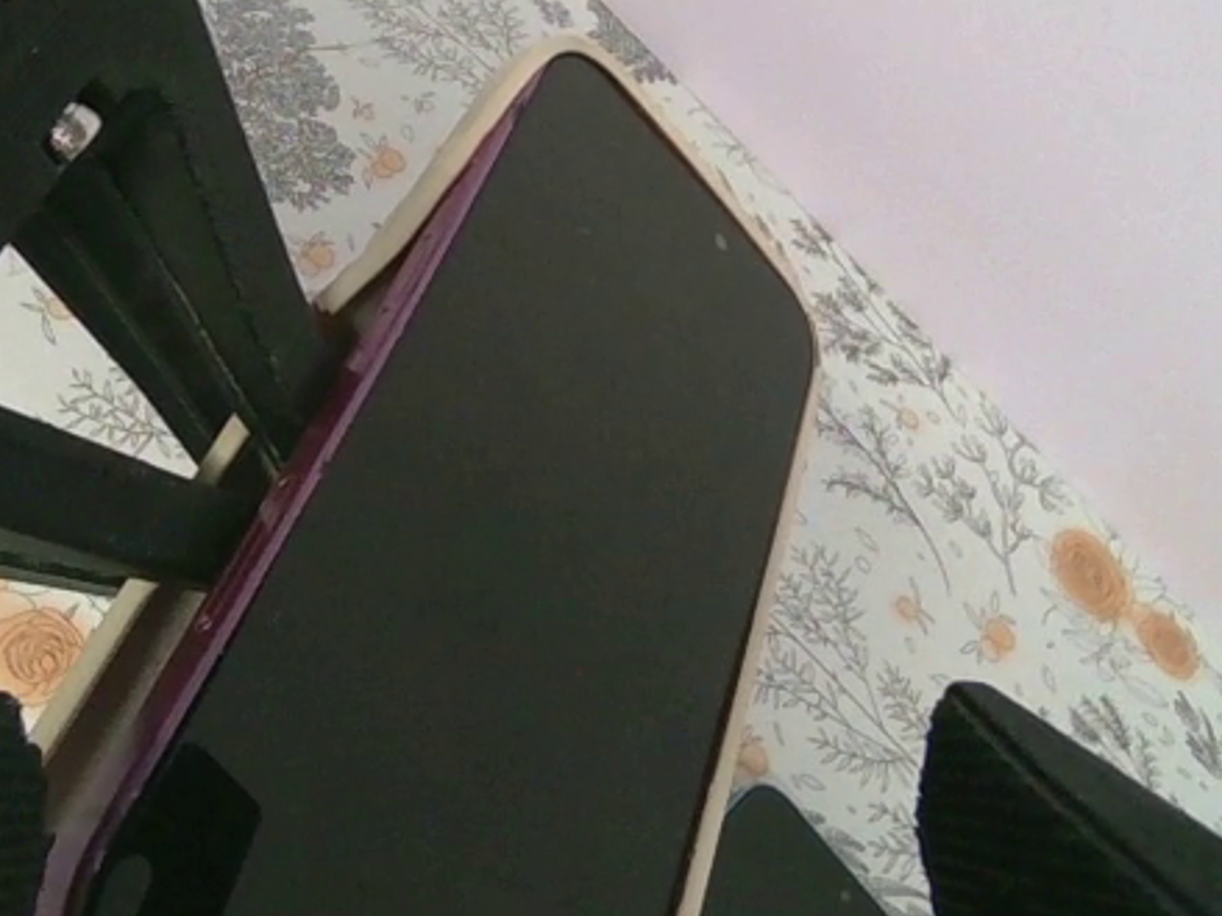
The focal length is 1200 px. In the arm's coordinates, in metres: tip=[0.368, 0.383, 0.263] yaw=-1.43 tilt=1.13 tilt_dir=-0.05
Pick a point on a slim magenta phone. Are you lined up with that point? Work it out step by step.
Slim magenta phone: pixel (410, 819)
Where the gripper would land, going straight down: (390, 850)
Offset right in the picture ≈ 0.002 m
Offset up in the picture ≈ 0.004 m
Picture right, in the arm's axes = (cos(yaw), sin(yaw)) = (cos(-1.43), sin(-1.43)) = (0.140, -0.990)
Picture up, in the arm's axes = (-sin(yaw), cos(yaw)) = (0.990, 0.140)
Move = offset right × picture right + offset up × picture up = 0.002 × (0.140, -0.990) + 0.004 × (0.990, 0.140) = (0.004, -0.001) m
Goal = tip + move = (0.368, 0.383) + (0.004, -0.001) = (0.372, 0.382) m
Distance to move = √(0.004² + (-0.001)²) = 0.004 m
Lined up (within 0.02 m)? 0.004 < 0.02, so yes
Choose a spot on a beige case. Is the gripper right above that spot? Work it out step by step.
Beige case: pixel (84, 722)
Where the gripper would land, going straight down: (390, 850)
Offset right in the picture ≈ -0.031 m
Offset up in the picture ≈ 0.009 m
Picture right, in the arm's axes = (cos(yaw), sin(yaw)) = (cos(-1.43), sin(-1.43)) = (0.140, -0.990)
Picture up, in the arm's axes = (-sin(yaw), cos(yaw)) = (0.990, 0.140)
Move = offset right × picture right + offset up × picture up = -0.031 × (0.140, -0.990) + 0.009 × (0.990, 0.140) = (0.005, 0.032) m
Goal = tip + move = (0.368, 0.383) + (0.005, 0.032) = (0.373, 0.415) m
Distance to move = √(0.005² + 0.032²) = 0.032 m
Lined up (within 0.02 m)? 0.032 ≥ 0.02, so no
